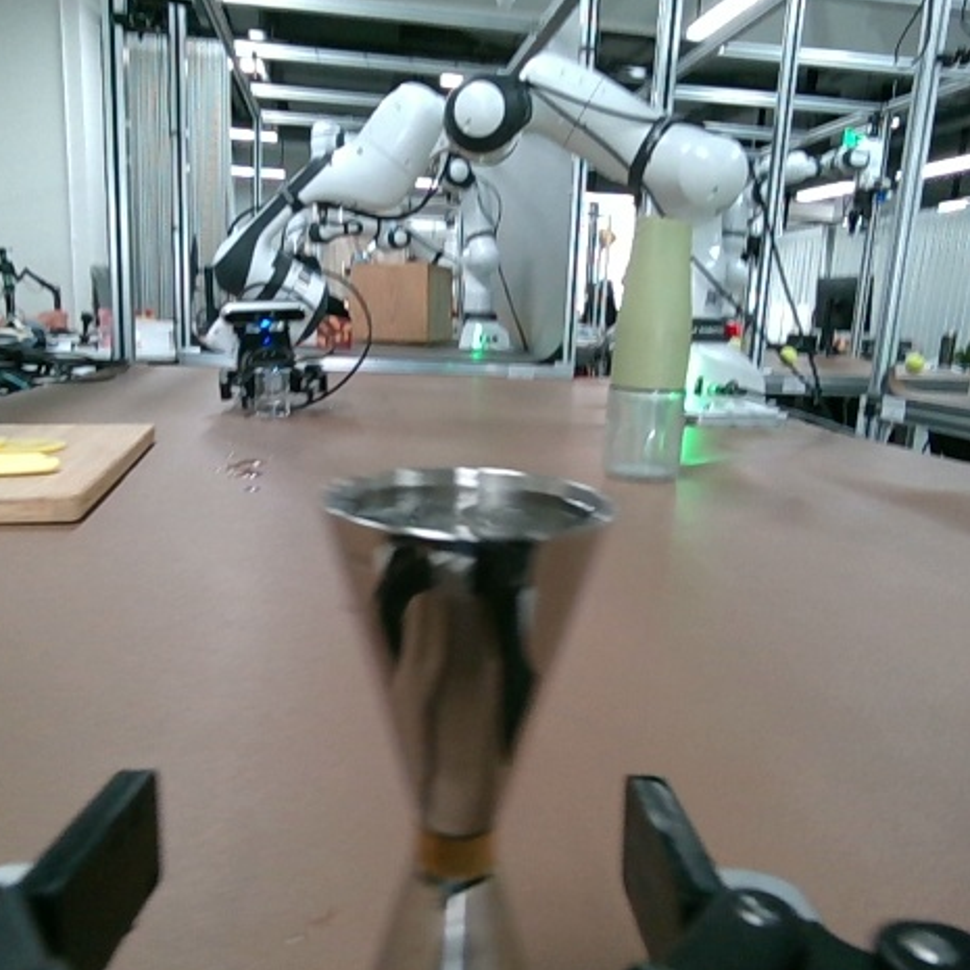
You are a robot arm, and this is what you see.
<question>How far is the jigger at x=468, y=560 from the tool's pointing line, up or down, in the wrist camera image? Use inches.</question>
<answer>up: 2.1 in</answer>
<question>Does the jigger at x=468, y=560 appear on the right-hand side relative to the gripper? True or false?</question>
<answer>true</answer>
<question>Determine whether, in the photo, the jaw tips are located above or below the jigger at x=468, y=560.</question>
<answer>below</answer>
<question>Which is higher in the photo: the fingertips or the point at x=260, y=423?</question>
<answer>the point at x=260, y=423</answer>
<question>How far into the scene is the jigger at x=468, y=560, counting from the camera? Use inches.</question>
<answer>5.1 in</answer>
